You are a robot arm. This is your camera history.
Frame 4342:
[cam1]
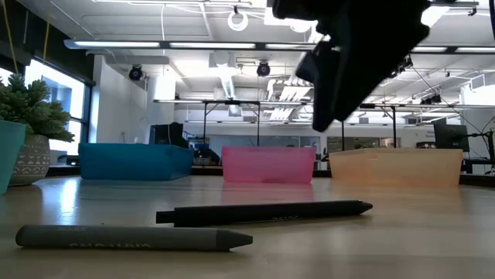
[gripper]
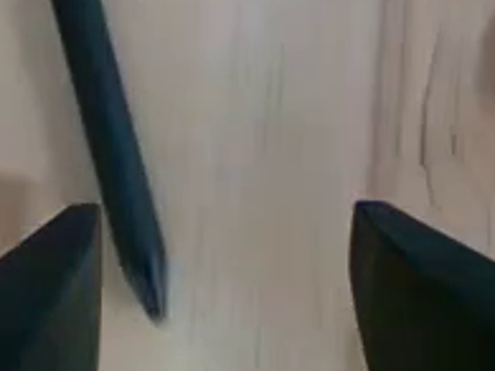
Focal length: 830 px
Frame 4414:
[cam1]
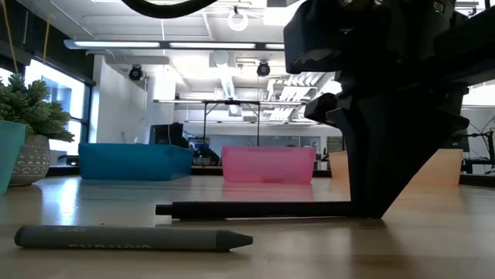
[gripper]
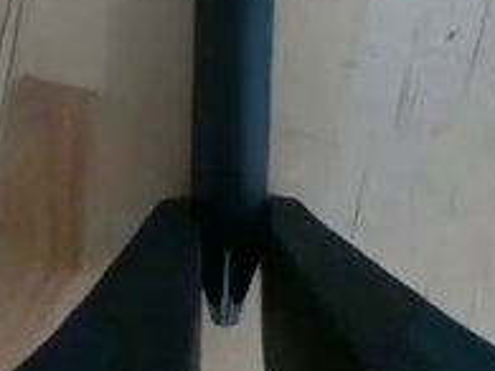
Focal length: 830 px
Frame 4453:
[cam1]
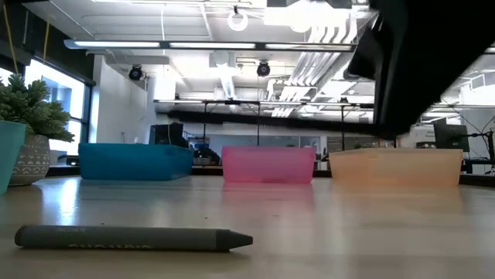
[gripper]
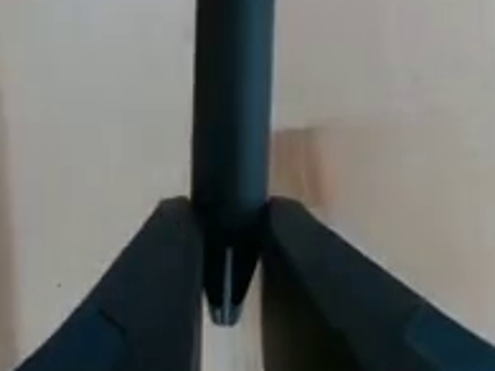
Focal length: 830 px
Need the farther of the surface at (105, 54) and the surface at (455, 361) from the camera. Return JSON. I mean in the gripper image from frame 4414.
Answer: {"value": "surface at (105, 54)"}
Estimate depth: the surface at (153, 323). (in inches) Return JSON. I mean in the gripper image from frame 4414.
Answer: {"value_in": 2.9}
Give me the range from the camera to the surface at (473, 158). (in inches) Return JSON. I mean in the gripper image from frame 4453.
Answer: {"value_in": 5.7}
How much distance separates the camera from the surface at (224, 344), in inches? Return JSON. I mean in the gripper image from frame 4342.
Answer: {"value_in": 6.9}
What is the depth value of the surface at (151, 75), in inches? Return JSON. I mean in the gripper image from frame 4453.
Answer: {"value_in": 5.5}
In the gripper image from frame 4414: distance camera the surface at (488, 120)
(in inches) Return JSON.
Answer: {"value_in": 4.0}
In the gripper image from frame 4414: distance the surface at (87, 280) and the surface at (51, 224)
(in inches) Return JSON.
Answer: {"value_in": 0.3}
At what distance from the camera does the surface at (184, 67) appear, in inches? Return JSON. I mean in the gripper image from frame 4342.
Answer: {"value_in": 6.6}
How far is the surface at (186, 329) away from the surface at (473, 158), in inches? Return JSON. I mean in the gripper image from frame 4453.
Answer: {"value_in": 3.4}
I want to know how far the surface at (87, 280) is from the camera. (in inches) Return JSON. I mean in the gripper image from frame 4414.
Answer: {"value_in": 3.9}
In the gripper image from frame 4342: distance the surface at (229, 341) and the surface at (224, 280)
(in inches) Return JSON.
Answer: {"value_in": 0.5}
